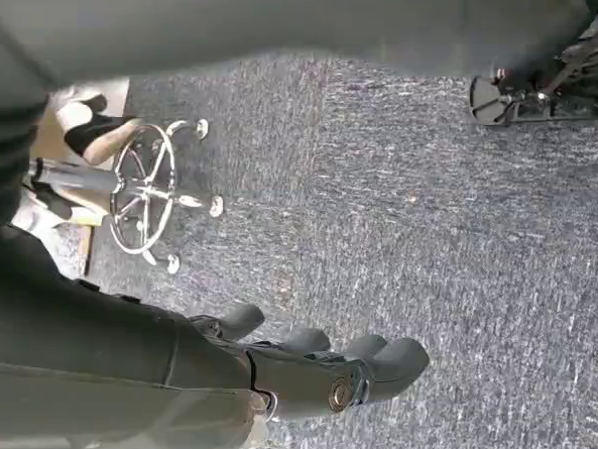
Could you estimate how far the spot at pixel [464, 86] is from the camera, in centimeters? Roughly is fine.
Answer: Estimated at 80 centimeters.
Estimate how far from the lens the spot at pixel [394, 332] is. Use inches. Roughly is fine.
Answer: Around 33 inches.
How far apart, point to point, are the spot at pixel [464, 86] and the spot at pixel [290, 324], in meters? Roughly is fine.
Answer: Best guess: 0.62 meters.
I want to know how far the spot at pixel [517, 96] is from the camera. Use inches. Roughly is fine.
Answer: The spot at pixel [517, 96] sits about 28 inches away.
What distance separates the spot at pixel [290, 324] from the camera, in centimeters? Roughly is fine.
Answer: The spot at pixel [290, 324] sits about 100 centimeters away.
